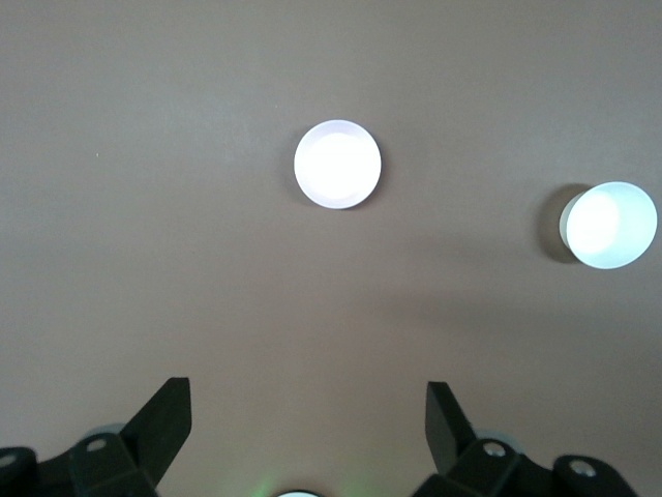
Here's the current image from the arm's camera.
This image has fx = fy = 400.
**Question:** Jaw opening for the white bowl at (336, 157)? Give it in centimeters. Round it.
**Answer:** 12 cm

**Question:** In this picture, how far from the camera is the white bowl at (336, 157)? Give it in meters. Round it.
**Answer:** 0.59 m

